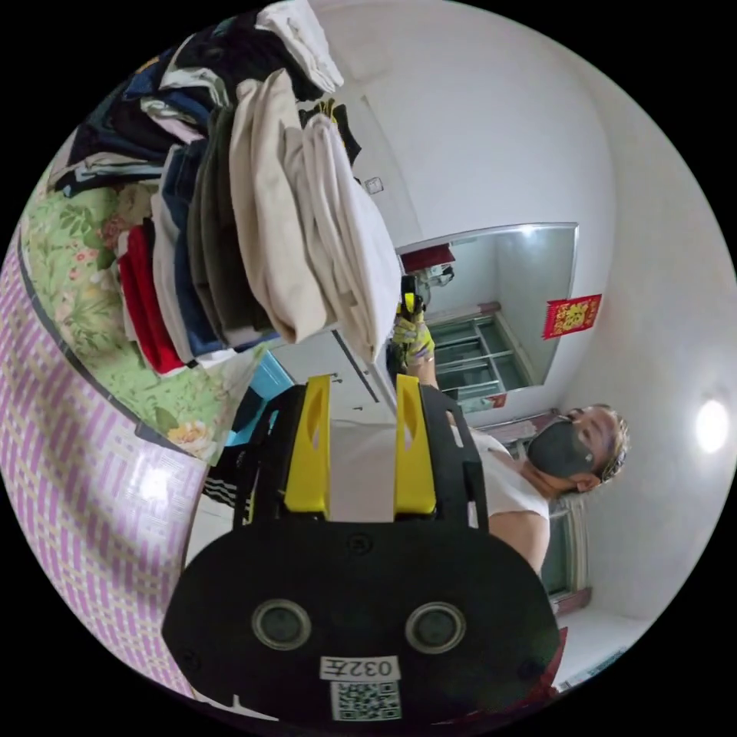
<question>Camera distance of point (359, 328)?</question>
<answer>About 7.1 in</answer>
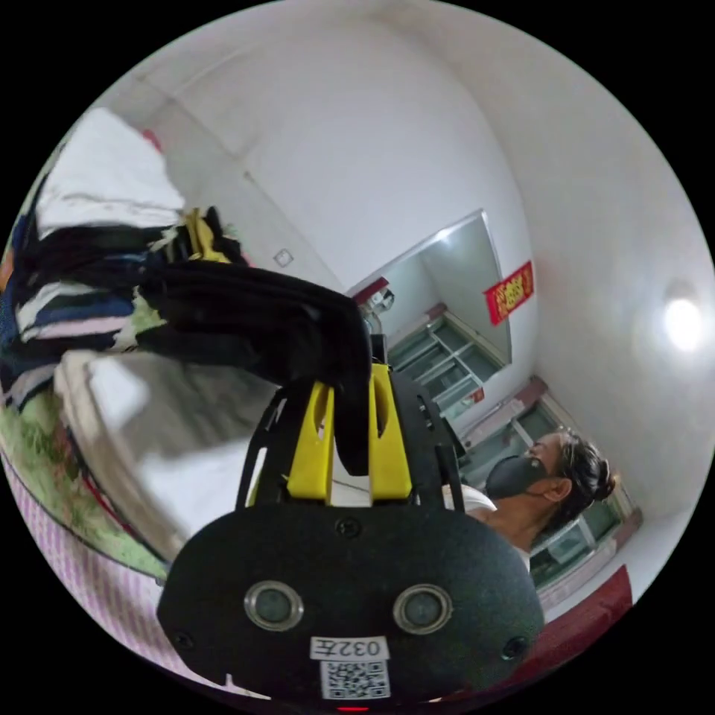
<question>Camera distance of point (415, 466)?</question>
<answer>About 2.7 in</answer>
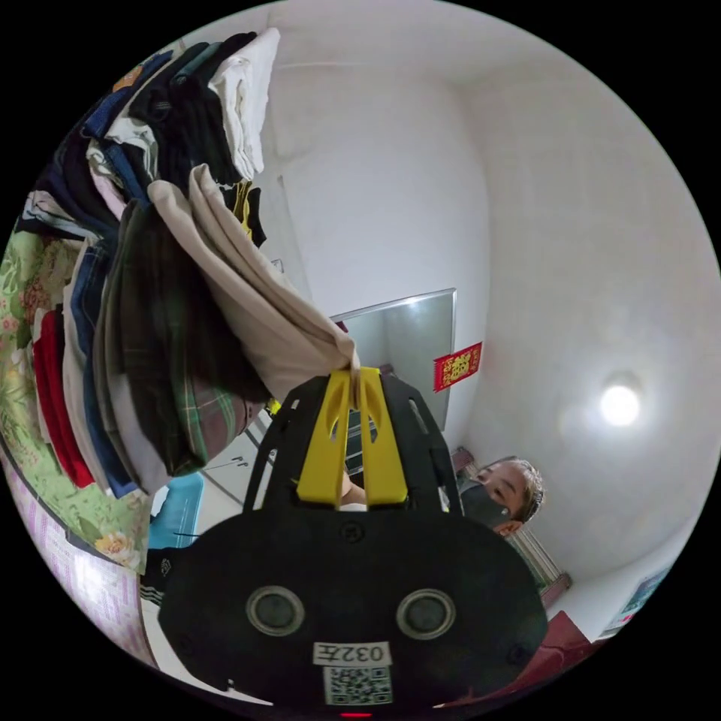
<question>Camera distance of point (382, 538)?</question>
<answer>About 1.8 in</answer>
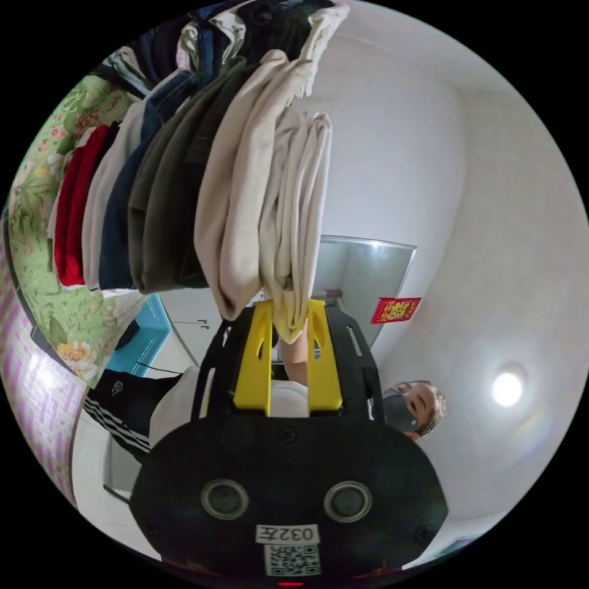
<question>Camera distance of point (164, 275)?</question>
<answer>About 4.5 in</answer>
